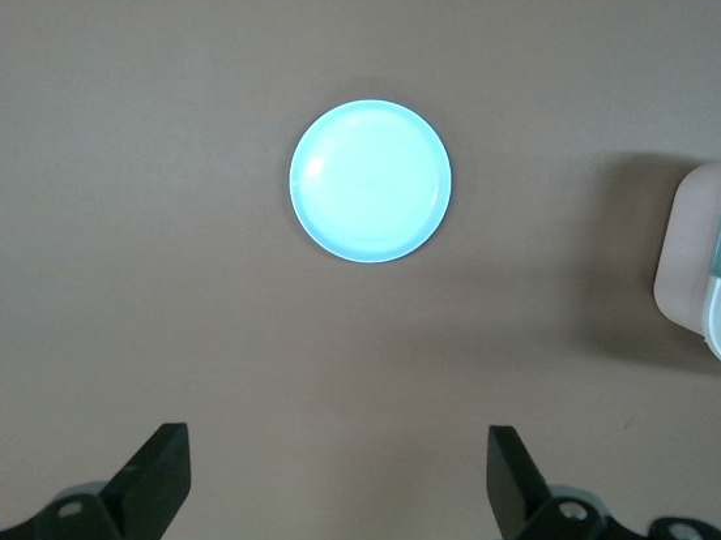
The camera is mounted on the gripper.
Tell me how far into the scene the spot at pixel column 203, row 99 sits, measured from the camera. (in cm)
It's about 58.5 centimeters away.
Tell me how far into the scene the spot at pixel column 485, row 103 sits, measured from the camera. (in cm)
It's about 58.8 centimeters away.
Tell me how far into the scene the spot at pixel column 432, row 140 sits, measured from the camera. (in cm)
It's about 57.9 centimeters away.
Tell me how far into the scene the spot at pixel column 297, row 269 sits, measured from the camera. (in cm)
It's about 61.2 centimeters away.
